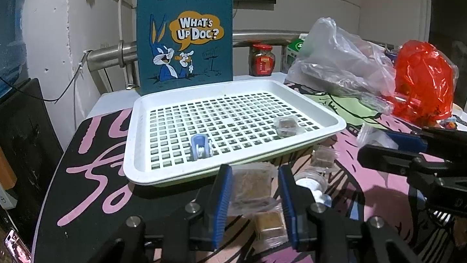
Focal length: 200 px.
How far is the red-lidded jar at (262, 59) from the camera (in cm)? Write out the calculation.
Actual size ≈ 8.6 cm
Endpoints: (248, 59), (275, 59)
Apparent size = 275 - 248 = 27 px
Depth = focal length × actual size / apparent size = 200 × 8.6 / 27 = 63.7 cm
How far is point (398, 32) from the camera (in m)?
1.774
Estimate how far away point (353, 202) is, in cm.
19.5
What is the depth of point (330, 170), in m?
0.234
